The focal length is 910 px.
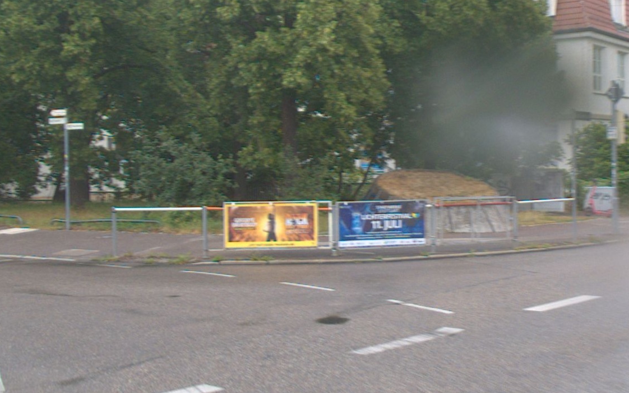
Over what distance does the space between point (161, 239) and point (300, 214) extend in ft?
14.0

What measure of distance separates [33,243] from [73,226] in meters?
3.23

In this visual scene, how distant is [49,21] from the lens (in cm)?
2623

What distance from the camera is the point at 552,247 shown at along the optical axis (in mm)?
19213

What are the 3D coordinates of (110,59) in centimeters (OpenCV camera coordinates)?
(-658, -427, 3018)

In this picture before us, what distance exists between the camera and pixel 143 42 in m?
33.4

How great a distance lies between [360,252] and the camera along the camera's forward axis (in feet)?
60.5

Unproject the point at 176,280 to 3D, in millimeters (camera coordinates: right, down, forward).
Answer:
(-2142, 1248, 14578)

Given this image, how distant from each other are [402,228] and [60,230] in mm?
9435

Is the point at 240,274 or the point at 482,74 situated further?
the point at 482,74

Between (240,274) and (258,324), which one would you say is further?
(240,274)

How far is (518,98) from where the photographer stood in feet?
96.0

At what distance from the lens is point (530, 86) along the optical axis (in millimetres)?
29080

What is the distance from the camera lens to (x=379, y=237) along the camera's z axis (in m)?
18.5

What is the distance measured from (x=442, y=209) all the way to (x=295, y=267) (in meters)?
8.02

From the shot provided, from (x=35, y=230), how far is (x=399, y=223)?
10.3m

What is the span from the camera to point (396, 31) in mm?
29200

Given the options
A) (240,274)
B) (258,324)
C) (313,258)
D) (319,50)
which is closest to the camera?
(258,324)

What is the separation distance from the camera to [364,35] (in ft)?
85.1

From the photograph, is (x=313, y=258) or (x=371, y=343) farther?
(x=313, y=258)

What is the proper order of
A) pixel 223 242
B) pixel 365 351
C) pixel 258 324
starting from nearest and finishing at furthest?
pixel 365 351, pixel 258 324, pixel 223 242

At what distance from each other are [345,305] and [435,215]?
42.1 feet

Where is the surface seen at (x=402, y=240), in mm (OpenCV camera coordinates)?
(1807, 867, 18558)
